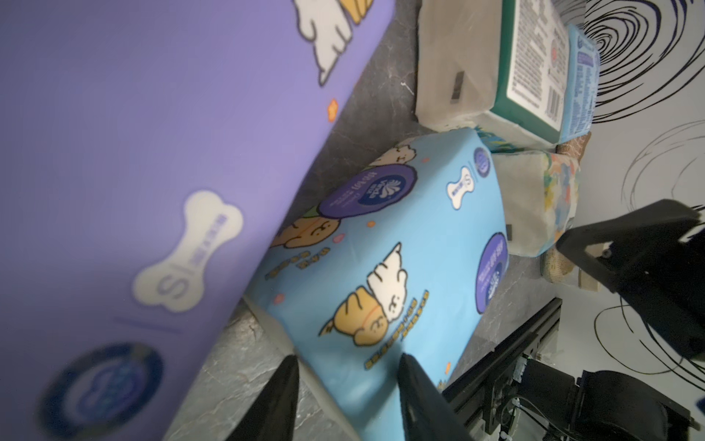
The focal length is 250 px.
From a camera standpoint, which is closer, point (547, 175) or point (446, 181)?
point (446, 181)

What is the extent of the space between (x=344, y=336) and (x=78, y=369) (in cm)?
5.7

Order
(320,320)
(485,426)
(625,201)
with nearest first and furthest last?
1. (320,320)
2. (485,426)
3. (625,201)

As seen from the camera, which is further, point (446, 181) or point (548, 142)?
point (548, 142)

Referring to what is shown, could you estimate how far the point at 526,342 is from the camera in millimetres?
390

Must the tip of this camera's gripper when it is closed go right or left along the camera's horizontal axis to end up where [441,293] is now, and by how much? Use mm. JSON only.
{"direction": "right", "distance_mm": 38}

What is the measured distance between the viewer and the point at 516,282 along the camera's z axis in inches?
14.26

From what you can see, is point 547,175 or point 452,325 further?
point 547,175

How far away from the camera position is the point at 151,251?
1.73 inches

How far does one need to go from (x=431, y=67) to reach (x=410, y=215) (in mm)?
125

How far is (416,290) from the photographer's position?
93 mm

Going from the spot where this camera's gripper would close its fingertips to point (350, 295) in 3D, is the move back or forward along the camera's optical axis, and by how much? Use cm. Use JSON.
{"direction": "back", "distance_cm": 1.9}

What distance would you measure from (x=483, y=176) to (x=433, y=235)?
0.045 m

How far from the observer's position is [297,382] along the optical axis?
9.3 cm

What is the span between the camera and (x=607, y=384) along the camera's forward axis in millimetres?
290

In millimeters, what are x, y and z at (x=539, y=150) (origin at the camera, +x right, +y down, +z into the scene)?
(167, -60, 217)

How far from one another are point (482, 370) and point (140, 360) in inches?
13.86

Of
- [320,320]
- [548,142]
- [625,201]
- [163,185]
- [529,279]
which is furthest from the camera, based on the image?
[625,201]

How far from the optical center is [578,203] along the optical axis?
1.742 ft

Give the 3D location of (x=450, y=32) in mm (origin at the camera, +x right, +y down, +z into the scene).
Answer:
(62, -112, 153)

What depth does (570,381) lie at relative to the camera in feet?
1.050

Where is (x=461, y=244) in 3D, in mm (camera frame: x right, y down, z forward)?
(50, 9, 111)

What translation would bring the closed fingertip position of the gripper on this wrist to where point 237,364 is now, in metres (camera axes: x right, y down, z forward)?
(-0.053, 0.011, 0.020)

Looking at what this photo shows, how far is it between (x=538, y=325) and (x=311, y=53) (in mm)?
566

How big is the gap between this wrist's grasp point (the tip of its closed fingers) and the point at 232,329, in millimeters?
57

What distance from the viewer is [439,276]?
0.334ft

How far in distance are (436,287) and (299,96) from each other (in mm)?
83
